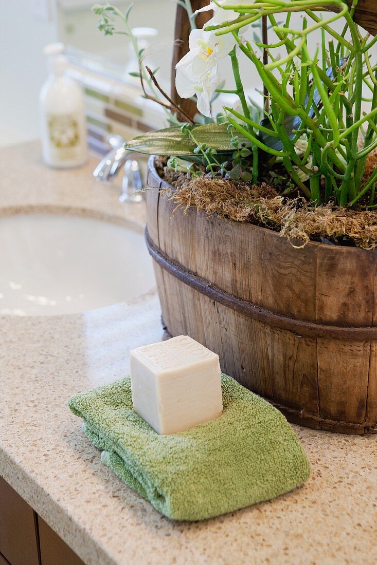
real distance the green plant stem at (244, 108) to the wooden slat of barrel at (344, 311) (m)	0.200
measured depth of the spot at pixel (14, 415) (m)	0.851
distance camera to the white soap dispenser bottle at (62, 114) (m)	1.351
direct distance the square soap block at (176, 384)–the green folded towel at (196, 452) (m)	0.058
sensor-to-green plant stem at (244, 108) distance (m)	0.802
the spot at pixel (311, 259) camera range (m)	0.742
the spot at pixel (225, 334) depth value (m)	0.838
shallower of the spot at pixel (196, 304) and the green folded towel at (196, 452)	green folded towel at (196, 452)
